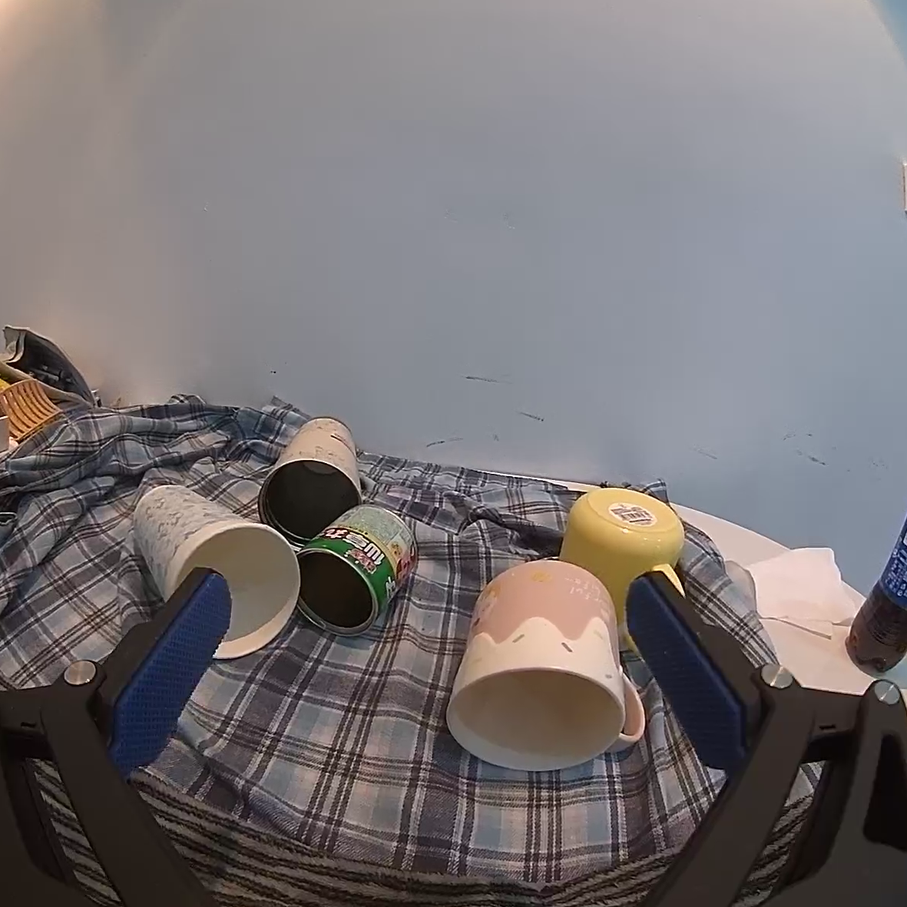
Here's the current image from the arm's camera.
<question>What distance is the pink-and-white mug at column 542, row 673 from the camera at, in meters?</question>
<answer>0.170 m.</answer>
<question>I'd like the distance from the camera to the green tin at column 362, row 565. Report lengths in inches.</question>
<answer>10.6 in.</answer>
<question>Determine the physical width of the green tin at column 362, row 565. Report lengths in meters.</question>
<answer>0.062 m.</answer>
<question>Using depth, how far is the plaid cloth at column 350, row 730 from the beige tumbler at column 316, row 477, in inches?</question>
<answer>8.3 in.</answer>
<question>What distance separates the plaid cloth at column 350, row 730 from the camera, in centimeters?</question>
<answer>21.3 cm.</answer>
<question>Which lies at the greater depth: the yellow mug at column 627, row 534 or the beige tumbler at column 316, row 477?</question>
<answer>The beige tumbler.</answer>
